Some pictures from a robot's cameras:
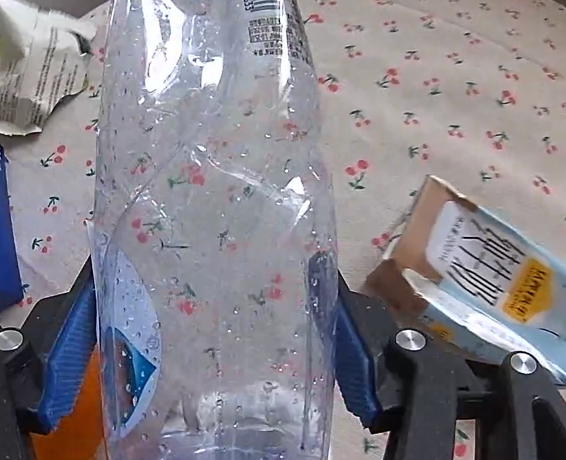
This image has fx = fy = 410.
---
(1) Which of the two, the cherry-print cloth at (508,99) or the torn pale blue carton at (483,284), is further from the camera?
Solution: The cherry-print cloth.
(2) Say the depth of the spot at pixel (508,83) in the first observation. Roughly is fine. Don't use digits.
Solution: Twenty-five centimetres.
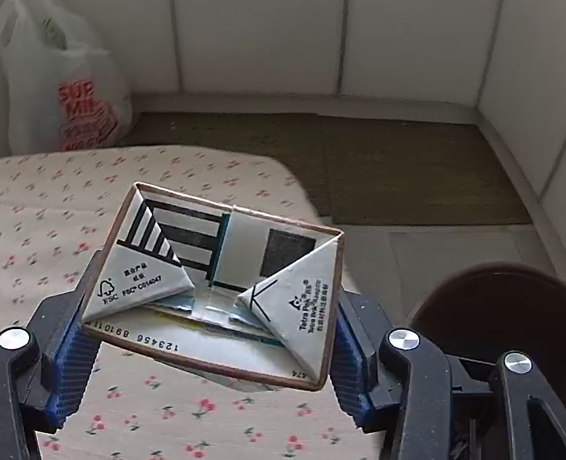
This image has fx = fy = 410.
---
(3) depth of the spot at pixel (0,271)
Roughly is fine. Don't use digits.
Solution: Thirty-six centimetres.
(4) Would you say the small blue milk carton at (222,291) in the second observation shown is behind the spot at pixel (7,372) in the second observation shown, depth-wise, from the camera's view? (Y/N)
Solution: Y.
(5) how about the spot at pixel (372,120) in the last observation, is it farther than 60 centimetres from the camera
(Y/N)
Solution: Y.
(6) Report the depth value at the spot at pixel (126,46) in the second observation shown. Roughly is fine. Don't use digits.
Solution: Eighty-eight centimetres.
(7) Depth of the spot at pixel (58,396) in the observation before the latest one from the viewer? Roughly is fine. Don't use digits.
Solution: Seven centimetres.
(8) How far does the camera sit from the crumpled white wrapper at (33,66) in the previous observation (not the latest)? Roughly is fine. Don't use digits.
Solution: Twenty-one centimetres.
